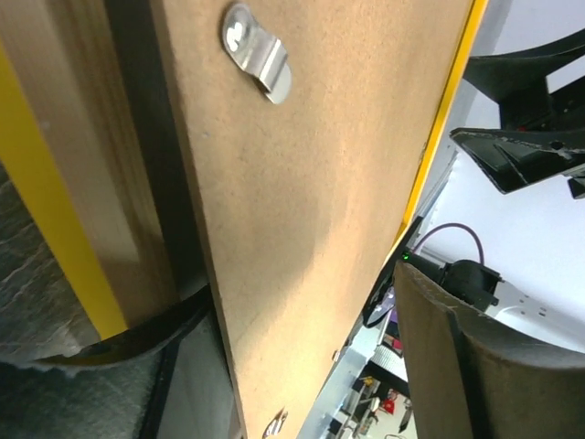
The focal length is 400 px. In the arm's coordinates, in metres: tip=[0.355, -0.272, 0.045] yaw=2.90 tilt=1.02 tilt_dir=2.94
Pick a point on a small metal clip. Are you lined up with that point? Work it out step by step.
Small metal clip: pixel (254, 48)
Where the gripper would land if it went straight down: (303, 260)
Gap right in the picture ≈ -0.016 m
Gap up in the picture ≈ 0.090 m
Picture right, in the arm's axes = (cos(yaw), sin(yaw)) = (cos(2.90), sin(2.90)) = (-0.971, 0.239)
Picture up, in the arm's axes = (-sin(yaw), cos(yaw)) = (-0.239, -0.971)
Move = gap right · picture right + gap up · picture up = -0.016 · (-0.971, 0.239) + 0.090 · (-0.239, -0.971) = (-0.006, -0.091) m
New position = tip + move = (0.355, -0.272) + (-0.006, -0.091) = (0.349, -0.363) m
Distance to move = √((-0.006)² + (-0.091)²) = 0.091 m
Lined up (within 0.02 m)? 0.091 ≥ 0.02, so no
